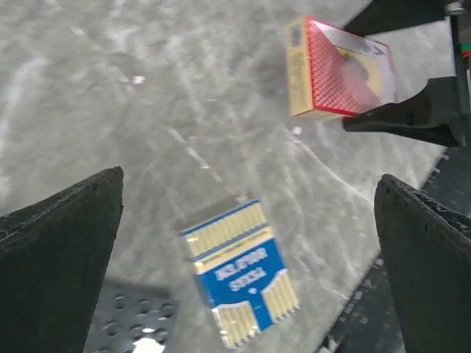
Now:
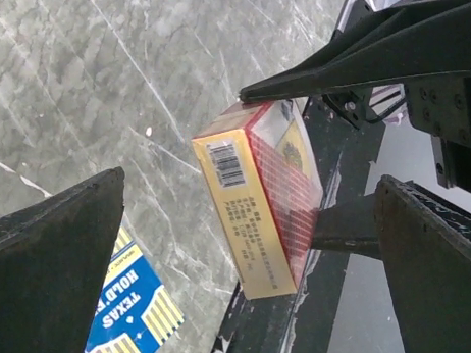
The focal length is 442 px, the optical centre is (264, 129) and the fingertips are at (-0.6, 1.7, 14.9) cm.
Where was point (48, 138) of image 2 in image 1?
[214, 120]
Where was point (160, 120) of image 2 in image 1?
[309, 124]
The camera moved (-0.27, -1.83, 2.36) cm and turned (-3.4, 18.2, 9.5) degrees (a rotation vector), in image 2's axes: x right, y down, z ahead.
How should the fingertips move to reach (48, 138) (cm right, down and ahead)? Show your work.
Same point in image 1: (214, 120)
Lens distortion: small
Corrected for the turn = (214, 120) rotated by (3.4, -18.2, -9.5) degrees = (58, 113)
Shift in y = 113 - 138 = -25 px
Pixels from centre = 113 - 129 = -16 px
Depth = (focal length · move down - pixels from centre · move ahead) / shift = (442 · (-1.83) - (-16) · 2.36) / (-25) = (-808.86 - (-37.76)) / (-25) = -771.1 / (-25) = 30.8 cm
Right of the camera ≈ -15.2 cm
Down from the camera ≈ 0.6 cm
Offset = (right, down, depth) - fingertips = (-15.2, 0.6, 30.8) - (-0.6, 1.7, 14.9) = (-14.6, -1.1, 15.9) cm
Between the fingers? no
